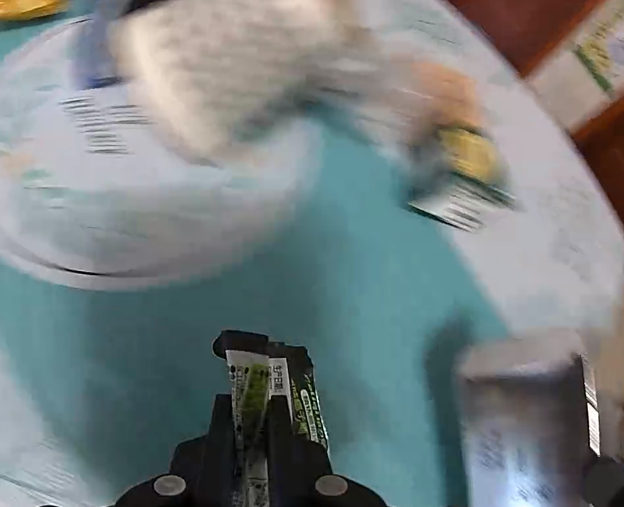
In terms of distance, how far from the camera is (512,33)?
171.4 cm

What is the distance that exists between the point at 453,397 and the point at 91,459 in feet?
0.590

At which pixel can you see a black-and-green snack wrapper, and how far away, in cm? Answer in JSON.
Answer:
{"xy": [307, 395], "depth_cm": 13.5}

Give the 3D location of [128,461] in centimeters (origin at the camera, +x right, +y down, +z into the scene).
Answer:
(-7.4, 8.5, 13.8)

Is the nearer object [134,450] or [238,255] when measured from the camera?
[134,450]

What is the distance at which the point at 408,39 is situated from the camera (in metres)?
0.308

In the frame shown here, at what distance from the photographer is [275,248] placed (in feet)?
0.639

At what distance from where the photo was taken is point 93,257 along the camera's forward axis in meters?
0.164

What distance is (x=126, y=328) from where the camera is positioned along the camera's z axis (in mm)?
158

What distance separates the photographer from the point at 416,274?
0.217 meters

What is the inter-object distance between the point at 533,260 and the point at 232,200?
0.209 m

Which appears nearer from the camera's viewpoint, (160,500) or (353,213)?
(160,500)

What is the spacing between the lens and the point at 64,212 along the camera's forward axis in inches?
6.53

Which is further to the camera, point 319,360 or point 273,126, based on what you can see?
point 273,126

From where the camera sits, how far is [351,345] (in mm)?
190

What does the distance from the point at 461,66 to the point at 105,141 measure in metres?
0.298

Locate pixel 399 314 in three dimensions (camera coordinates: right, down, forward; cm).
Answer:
(4.6, 3.1, 20.5)

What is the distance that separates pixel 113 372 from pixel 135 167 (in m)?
0.101
